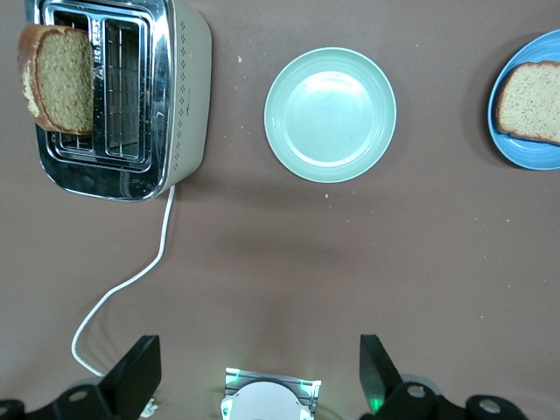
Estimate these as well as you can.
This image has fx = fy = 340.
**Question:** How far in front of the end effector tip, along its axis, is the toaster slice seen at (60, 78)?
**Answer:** Around 0.190 metres to go.

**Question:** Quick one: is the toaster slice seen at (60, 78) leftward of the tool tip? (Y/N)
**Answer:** Y

